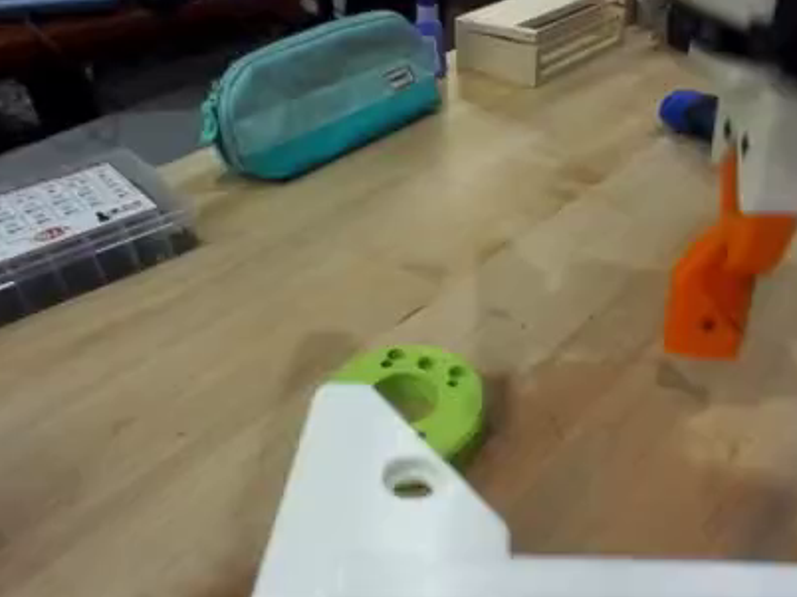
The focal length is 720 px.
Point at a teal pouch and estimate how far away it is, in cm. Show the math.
Pixel: (324, 90)
Edge pixels: (291, 35), (346, 151)
Size in the image = √((346 − 291)² + (151 − 35)²) = 128 px
True size ≈ 10.5 cm
Distance = focal length × true size / size in the image = 720 × 10.5 / 128 = 59.1 cm
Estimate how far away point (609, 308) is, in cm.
47.3
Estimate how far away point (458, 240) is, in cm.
53.7
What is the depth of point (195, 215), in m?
0.57
